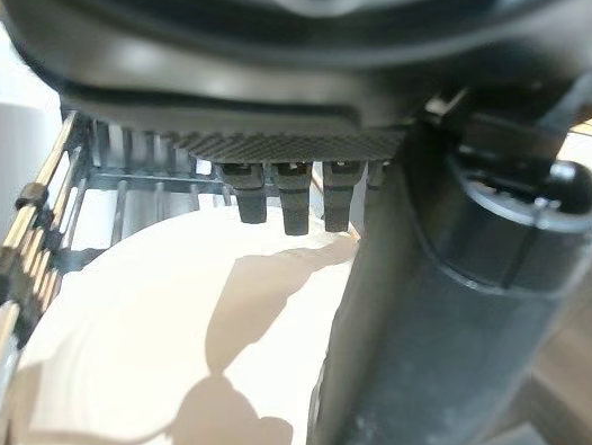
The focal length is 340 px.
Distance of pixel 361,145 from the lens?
7.2 centimetres
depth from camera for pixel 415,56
4.6 centimetres
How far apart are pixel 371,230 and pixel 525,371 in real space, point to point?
3.9 centimetres
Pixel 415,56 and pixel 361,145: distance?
2.7 centimetres
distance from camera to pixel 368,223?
6.9 centimetres
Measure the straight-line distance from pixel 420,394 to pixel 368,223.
3.5 centimetres
